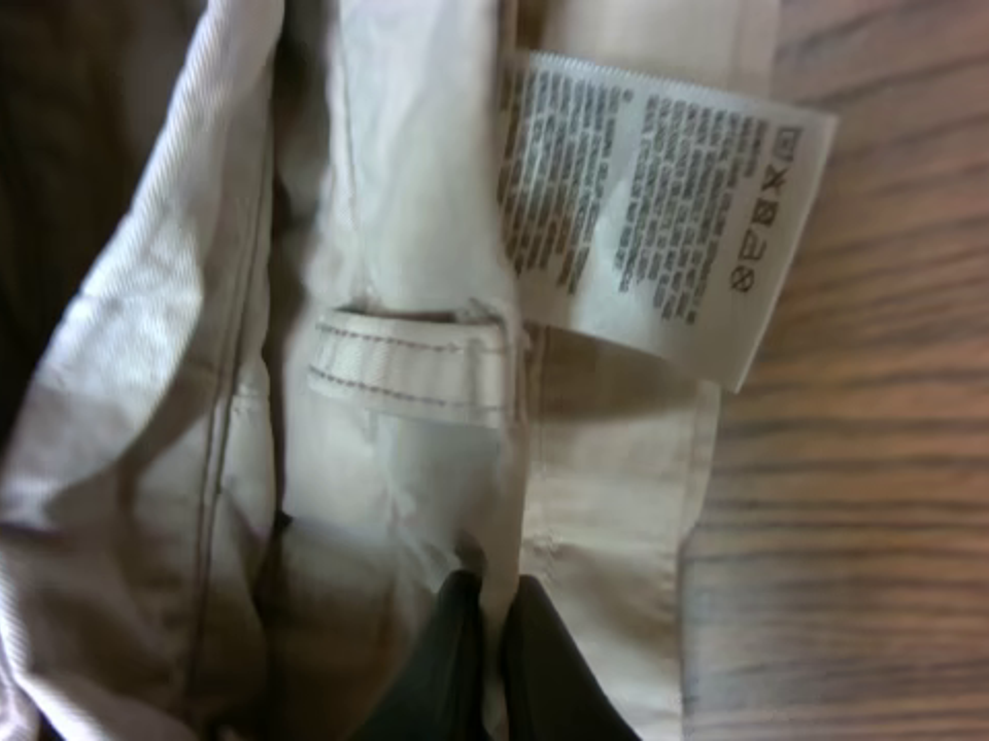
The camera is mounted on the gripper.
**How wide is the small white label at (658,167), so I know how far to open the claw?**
5.7 cm.

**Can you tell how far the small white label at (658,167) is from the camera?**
12.6 cm.

